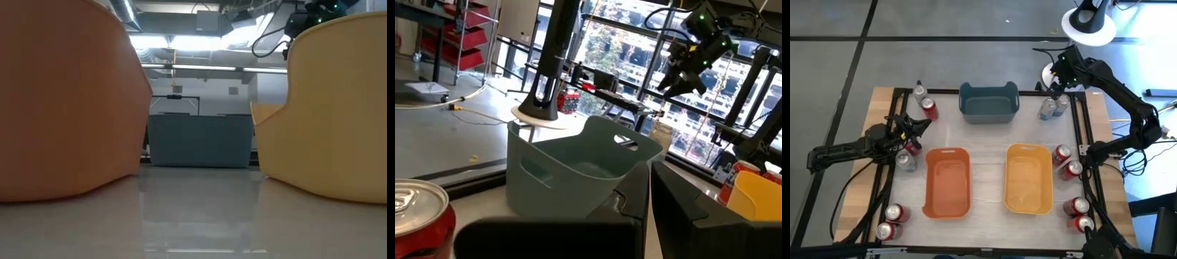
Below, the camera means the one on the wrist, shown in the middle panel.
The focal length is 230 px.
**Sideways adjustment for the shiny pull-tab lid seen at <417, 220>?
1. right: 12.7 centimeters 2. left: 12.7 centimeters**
2

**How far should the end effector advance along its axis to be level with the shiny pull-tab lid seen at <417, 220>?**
0.9 centimeters.

